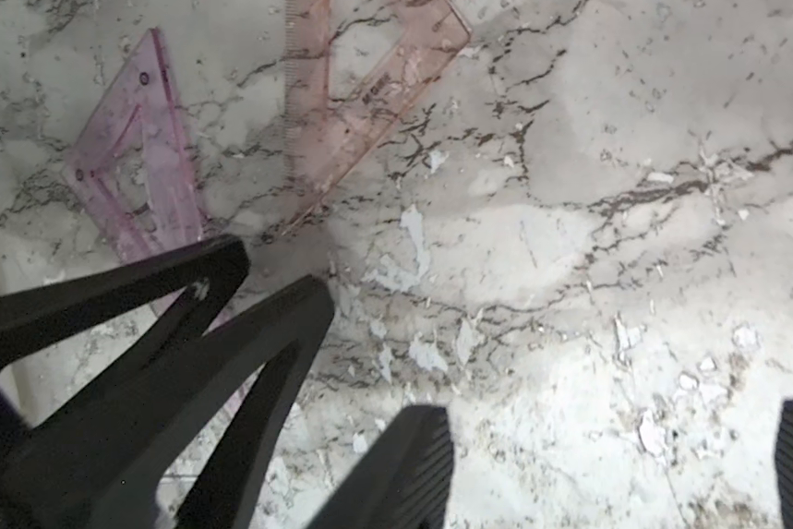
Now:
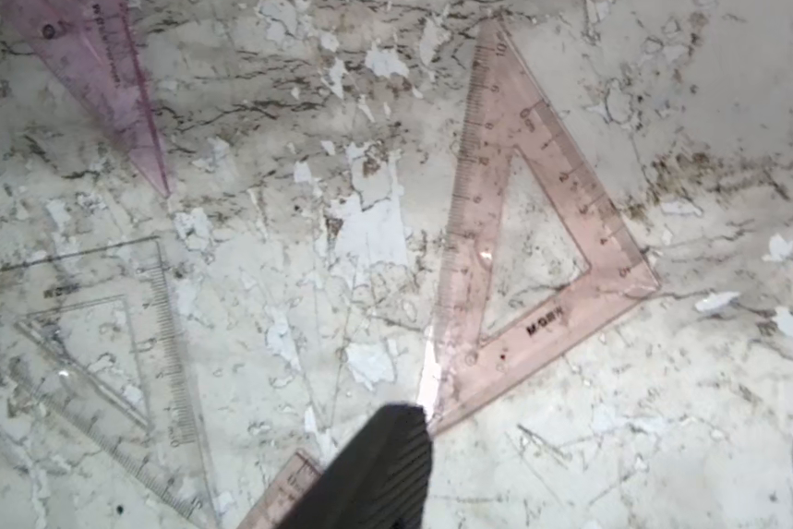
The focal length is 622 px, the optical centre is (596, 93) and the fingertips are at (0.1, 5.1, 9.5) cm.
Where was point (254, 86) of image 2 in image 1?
[317, 359]
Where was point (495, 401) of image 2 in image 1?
out of view
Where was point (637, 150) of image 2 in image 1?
[673, 486]
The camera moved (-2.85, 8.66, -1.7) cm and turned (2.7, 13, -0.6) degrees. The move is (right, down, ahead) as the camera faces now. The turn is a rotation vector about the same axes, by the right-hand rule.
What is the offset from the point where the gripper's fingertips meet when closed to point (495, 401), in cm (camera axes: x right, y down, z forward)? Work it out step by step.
In image 1: out of view, so can't triangulate
Depth ≈ 17.8 cm
Right of the camera ≈ -2.9 cm
Down from the camera ≈ 8.2 cm
From the fingertips = (right, down, depth) − fingertips = (-2.9, 8.2, 17.8) − (0.1, 5.1, 9.5) = (-3.0, 3.1, 8.3) cm
Would the fingertips close on that exact spot? no
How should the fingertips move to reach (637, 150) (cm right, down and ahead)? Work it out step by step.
In image 1: (673, 486)
Lens distortion: small
Corrected for the turn = (673, 486) rotated by (-2.7, -13, 0.6) degrees = (527, 528)
Parallax in y = 528 − 150 = 378 px
Pixels from centre = 528 − 93 = 435 px
Depth = (focal length × move down − pixels from centre × move ahead) ÷ parallax = (622 × 8.66 − 435 × (-1.7)) ÷ 378 = (5386.52 − (-739.5)) ÷ 378 = 6126.02 ÷ 378 = 16.2 cm
Right of the camera = (x − centre x) × depth ÷ focal length = (637 − 596) × 16.2 ÷ 622 = 1.1 cm
Down from the camera = (y − centre y) × depth ÷ focal length = (150 − 93) × 16.2 ÷ 622 = 1.5 cm
From the fingertips = (right, down, depth) − fingertips = (1.1, 1.5, 16.2) − (0.1, 5.1, 9.5) = (1.0, -3.6, 6.7) cm
Would the fingertips close on that exact spot? no
